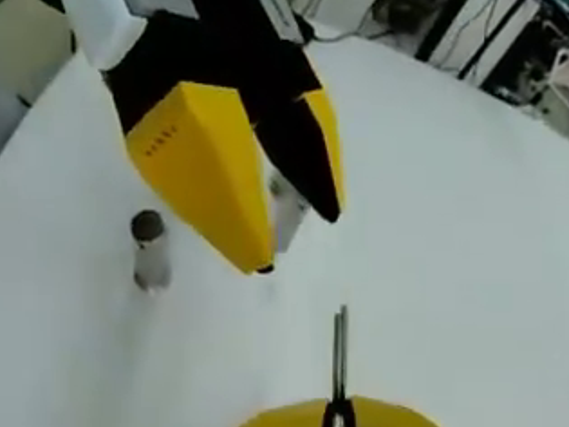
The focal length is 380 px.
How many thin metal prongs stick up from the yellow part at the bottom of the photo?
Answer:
There are two thin metal prongs.
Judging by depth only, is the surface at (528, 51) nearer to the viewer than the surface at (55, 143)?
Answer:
No.
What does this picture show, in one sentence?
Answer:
A yellow and black robot gripper reaches over a white surface with a small grey-white cylindrical object on it, with cables and equipment in the background.
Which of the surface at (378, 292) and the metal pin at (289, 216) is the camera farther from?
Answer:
It's the surface at (378, 292).
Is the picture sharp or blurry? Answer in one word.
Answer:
Blurry
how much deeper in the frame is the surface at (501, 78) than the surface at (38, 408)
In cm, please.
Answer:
It's 177 cm farther away.
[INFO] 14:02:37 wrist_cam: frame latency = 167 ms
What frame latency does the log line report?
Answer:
The log line reports a frame latency of 167 ms.
